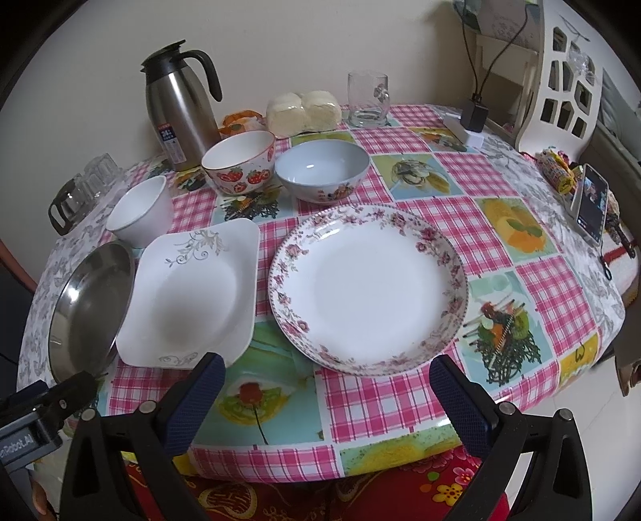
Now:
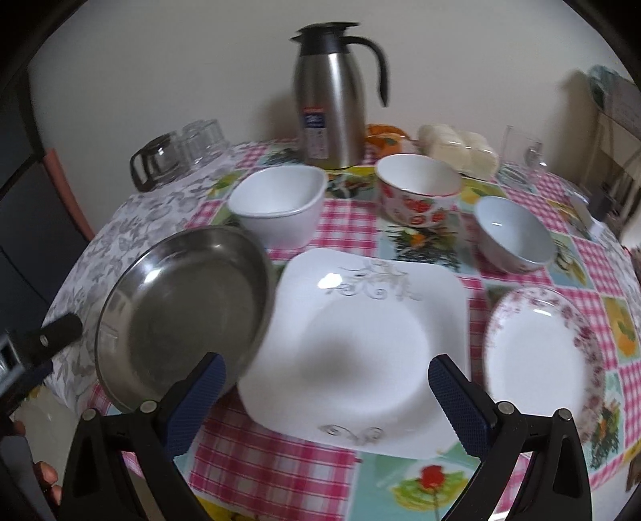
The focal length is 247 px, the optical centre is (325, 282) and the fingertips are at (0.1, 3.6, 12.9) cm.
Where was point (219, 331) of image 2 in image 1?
[115, 320]
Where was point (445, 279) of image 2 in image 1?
[243, 227]
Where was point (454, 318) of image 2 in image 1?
[250, 255]
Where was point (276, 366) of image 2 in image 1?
[139, 327]
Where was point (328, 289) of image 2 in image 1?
[170, 264]
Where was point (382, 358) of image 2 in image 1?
[204, 301]
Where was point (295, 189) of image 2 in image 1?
[148, 197]
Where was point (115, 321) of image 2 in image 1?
[58, 334]
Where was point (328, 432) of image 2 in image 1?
[164, 361]
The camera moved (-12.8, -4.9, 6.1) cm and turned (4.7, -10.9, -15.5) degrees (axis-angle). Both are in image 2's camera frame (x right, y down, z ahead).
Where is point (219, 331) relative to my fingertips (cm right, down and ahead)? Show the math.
In image 1: (115, 320)
Lens distortion: too large to triangulate
Depth by eye ≈ 21.4 cm
Right of the camera ≈ -9.9 cm
Down from the camera ≈ 4.6 cm
Offset = (right, down, depth) − fingertips = (-9.9, 4.6, 21.4) − (0.1, 3.6, 12.9) = (-10.0, 1.0, 8.5) cm
If I closed now, would that point be between the fingertips? no
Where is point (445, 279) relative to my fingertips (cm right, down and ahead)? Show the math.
In image 1: (243, 227)
Lens distortion: too large to triangulate
Depth by eye ≈ 20.0 cm
Right of the camera ≈ 10.7 cm
Down from the camera ≈ -0.2 cm
Offset = (right, down, depth) − fingertips = (10.7, -0.2, 20.0) − (0.1, 3.6, 12.9) = (10.6, -3.8, 7.1) cm
If I closed now, would that point be between the fingertips? no
